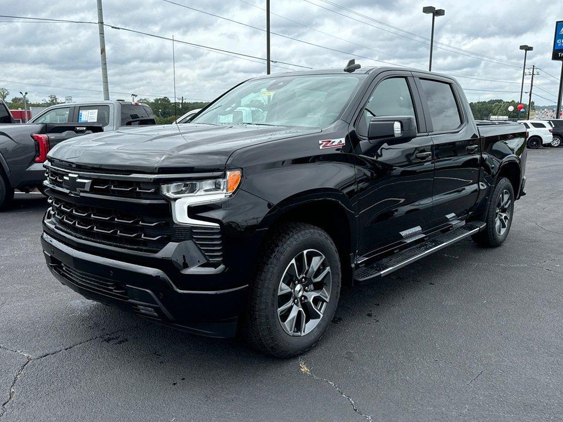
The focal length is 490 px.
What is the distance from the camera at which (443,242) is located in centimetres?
456

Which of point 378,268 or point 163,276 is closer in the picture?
point 163,276

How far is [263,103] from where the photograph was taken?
4161 mm

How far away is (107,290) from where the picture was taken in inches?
114

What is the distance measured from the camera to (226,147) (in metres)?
2.85

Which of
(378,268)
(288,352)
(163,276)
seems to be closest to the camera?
(163,276)

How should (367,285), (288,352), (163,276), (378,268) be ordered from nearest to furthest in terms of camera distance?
1. (163,276)
2. (288,352)
3. (378,268)
4. (367,285)

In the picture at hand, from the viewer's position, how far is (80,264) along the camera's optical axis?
2.93 metres

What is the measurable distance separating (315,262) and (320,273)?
12 centimetres

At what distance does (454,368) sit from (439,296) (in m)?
1.33

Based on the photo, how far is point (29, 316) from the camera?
3798 mm

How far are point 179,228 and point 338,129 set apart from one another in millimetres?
1395

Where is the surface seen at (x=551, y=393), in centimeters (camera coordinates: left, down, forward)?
(-156, 105, 279)

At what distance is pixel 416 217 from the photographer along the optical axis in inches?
166

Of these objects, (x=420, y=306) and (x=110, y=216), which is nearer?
(x=110, y=216)

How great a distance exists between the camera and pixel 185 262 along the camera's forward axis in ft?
8.64

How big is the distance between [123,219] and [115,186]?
194 millimetres

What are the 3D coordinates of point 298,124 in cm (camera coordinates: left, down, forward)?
(-13, -65, 369)

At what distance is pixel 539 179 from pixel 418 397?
494 inches

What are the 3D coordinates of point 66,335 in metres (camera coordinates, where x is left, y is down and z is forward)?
(1.54, 0.89, 3.49)

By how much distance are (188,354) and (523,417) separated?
6.63 ft

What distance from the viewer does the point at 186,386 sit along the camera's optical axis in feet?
9.42

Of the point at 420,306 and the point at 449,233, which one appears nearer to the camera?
the point at 420,306
